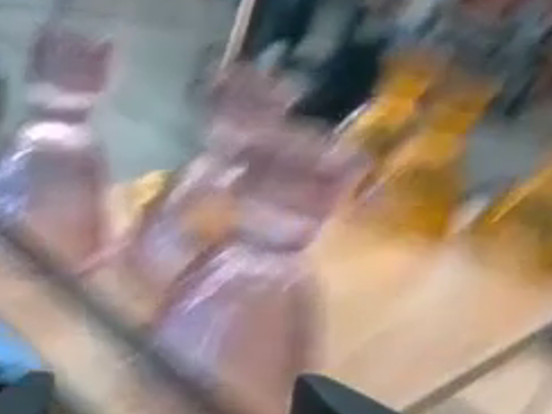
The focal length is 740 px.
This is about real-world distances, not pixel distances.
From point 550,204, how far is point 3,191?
0.32m

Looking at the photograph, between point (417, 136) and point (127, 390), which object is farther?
point (417, 136)

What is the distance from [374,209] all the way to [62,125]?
8.90 inches

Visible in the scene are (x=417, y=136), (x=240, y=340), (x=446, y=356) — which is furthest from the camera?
(x=417, y=136)

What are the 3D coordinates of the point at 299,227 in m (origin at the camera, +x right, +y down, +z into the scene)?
(0.007, 0.007, 0.244)

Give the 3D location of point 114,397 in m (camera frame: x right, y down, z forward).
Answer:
(-0.052, 0.062, 0.230)

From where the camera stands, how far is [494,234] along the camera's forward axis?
0.47 m

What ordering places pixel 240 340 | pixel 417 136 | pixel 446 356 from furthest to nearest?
pixel 417 136 > pixel 446 356 > pixel 240 340

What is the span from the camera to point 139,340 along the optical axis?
8.46 inches

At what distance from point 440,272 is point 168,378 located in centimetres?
24.9

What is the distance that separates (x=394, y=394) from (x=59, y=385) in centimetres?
13.9

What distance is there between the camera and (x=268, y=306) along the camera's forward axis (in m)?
0.25

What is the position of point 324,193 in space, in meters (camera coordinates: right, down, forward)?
(0.014, -0.004, 0.240)

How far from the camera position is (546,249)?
0.47 m

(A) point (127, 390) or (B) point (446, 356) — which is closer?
(A) point (127, 390)

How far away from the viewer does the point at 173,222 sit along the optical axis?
0.32m

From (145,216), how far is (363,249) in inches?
5.74

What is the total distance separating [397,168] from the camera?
0.48m

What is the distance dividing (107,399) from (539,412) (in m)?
0.36

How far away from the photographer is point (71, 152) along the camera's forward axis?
0.31 meters

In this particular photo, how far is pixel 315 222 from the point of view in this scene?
9.62 inches

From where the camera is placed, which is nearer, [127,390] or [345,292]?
[127,390]

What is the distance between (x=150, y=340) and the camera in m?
0.21
